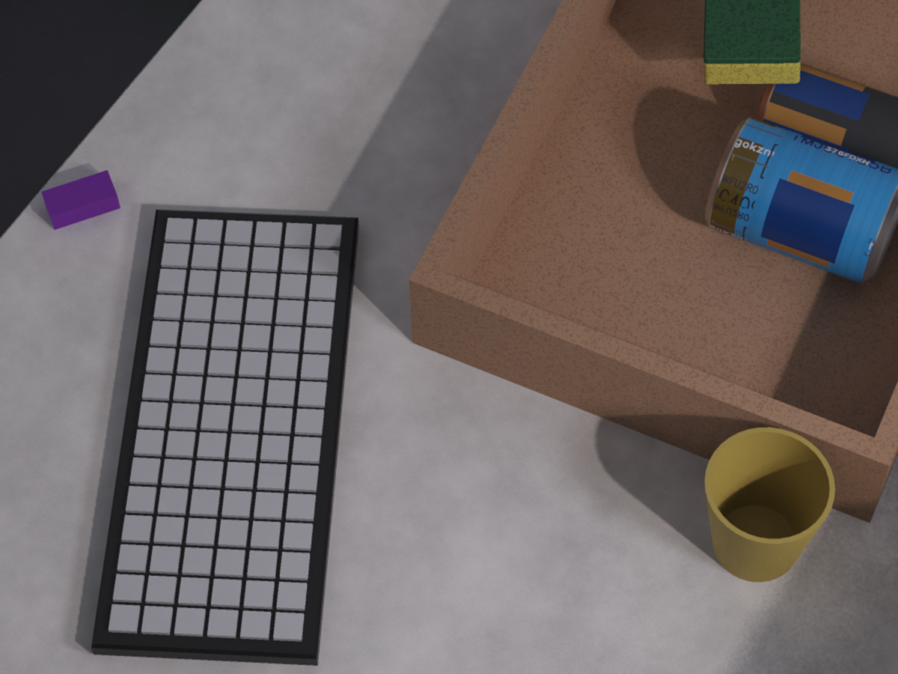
- Let me know whether the block at (81, 199) is farther from the camera than 2.1 feet. Reply YES or NO.
= YES
- The cup at (765, 501) from the keyboard at (230, 440), distance (feet)? Digits only.
= 1.1
- How much distance lies between the can at (804, 200) and the block at (81, 199), point to point (feet)? Digits only.
= 1.5
- The spot at pixel (832, 286) — depth (feet)? Digits only.
= 4.6
- depth of the spot at pixel (732, 648)
Answer in feet. Digits only.
= 4.3
- From where this photo was taken, how far away is the can at (804, 200) (feet)? Digits only.
= 4.5
- Tell me the distance from the viewpoint to the cup at (765, 501). Answer in feet. Digits only.
= 4.4
- For this image, is the keyboard at (230, 440) less than 9.2 feet away from the camera? Reply YES or NO.
= YES
